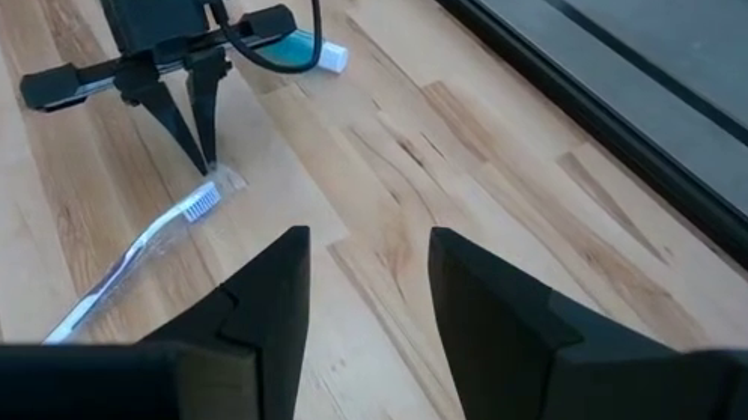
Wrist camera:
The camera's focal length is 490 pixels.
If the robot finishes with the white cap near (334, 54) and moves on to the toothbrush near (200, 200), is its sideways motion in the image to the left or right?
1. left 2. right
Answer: 1. left
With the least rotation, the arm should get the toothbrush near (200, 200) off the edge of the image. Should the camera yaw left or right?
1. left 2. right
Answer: 2. right
